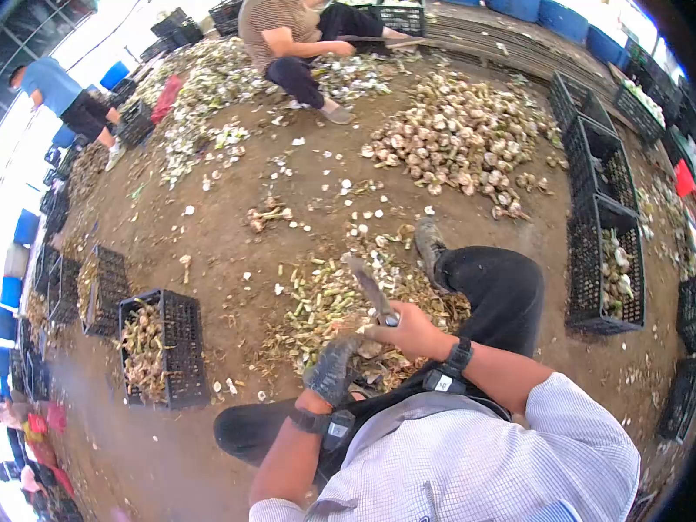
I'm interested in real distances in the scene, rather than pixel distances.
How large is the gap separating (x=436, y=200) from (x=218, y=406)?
1.100 m

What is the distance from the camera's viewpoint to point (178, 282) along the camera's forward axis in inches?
39.18

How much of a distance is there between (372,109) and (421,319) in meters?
1.001

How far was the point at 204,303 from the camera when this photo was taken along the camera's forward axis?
0.911 metres

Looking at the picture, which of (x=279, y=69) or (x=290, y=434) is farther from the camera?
(x=279, y=69)

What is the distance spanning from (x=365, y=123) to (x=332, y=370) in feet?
3.389

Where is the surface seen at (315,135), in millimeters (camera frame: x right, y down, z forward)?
(-132, -557, 1080)

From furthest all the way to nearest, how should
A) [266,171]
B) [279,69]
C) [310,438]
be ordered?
[266,171]
[279,69]
[310,438]

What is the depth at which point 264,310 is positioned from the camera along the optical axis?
2.856 feet

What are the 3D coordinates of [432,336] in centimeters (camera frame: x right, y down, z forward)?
(13.1, 11.4, 38.3)

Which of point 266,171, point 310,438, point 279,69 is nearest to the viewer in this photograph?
point 310,438

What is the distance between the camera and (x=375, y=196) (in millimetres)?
975

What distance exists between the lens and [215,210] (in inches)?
41.63

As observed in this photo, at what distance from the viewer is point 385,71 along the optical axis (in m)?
1.032

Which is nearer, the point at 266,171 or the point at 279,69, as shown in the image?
the point at 279,69

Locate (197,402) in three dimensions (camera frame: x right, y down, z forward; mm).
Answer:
(-558, 535, 788)

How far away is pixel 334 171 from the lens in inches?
39.82

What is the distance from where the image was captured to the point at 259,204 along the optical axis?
3.379ft

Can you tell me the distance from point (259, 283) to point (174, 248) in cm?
49.8

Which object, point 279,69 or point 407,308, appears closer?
point 407,308

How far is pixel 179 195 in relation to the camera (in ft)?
3.658

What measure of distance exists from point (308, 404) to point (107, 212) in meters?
1.869

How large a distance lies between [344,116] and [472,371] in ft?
3.563
